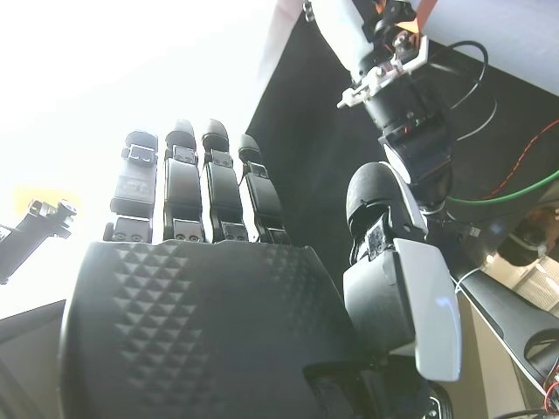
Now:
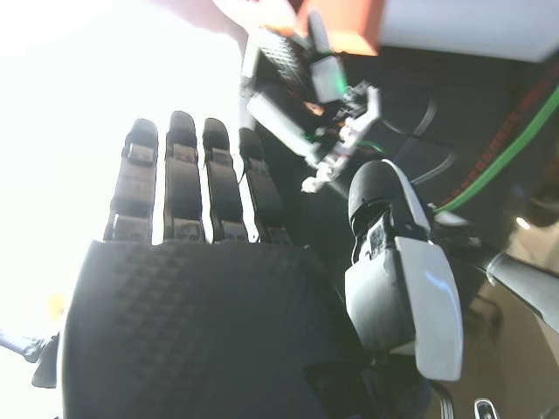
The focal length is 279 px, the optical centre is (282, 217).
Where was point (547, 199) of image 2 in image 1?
[524, 237]
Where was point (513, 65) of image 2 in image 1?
[539, 95]
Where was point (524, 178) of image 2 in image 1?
[512, 210]
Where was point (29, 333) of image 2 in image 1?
out of view
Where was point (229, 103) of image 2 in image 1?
[255, 46]
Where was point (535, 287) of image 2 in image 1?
[501, 306]
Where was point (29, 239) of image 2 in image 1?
[7, 116]
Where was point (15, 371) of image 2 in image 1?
out of view
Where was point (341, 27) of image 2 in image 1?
out of view
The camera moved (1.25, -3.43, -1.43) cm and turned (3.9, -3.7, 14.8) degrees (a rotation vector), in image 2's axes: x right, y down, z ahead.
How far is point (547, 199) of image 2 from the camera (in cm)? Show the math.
Same point in image 1: (524, 237)
Lens distortion: too large to triangulate
Depth by eye ≈ 92.6 cm
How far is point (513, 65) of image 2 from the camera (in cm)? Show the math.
Same point in image 1: (539, 95)
Lens distortion: too large to triangulate
Depth by eye ≈ 58.8 cm
